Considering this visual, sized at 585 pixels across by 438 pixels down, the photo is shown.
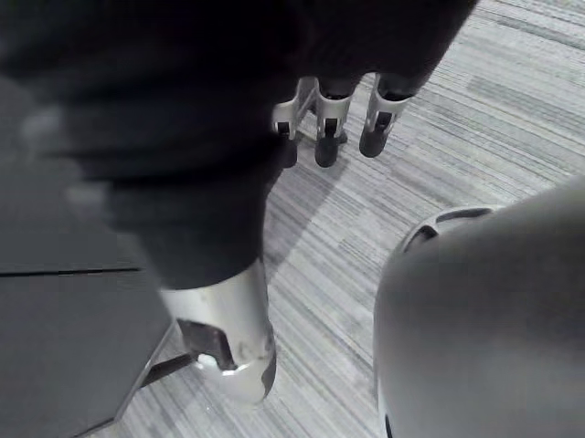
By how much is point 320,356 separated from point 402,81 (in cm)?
65.1

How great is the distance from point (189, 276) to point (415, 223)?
62.4cm

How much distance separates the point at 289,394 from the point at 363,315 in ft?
0.858

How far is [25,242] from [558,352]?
0.367 meters

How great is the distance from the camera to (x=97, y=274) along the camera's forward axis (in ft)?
0.947

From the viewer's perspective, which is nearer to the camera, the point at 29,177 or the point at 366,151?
the point at 366,151

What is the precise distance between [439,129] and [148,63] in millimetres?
721

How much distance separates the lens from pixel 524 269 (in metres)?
0.129

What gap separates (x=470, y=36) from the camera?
0.637 m

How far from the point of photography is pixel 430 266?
0.664 ft

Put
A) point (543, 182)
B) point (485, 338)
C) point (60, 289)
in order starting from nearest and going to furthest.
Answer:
point (485, 338), point (60, 289), point (543, 182)

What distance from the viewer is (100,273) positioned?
0.290 metres

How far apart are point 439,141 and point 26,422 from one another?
833 mm

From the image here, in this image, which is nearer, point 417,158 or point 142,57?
point 142,57

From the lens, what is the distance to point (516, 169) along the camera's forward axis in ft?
1.781

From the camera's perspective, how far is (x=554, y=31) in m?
0.559

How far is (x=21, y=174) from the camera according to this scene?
0.653 ft

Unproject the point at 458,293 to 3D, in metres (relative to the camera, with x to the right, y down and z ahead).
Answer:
(0.101, 0.038, 0.160)

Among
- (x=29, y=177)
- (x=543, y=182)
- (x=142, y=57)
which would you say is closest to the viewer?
(x=142, y=57)

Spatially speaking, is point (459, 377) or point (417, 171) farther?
point (417, 171)

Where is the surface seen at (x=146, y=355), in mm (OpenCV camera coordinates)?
(-214, 196, 426)

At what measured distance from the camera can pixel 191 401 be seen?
76.7 cm

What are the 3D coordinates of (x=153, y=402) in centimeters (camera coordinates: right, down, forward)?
(-39.7, 52.6, 82.7)
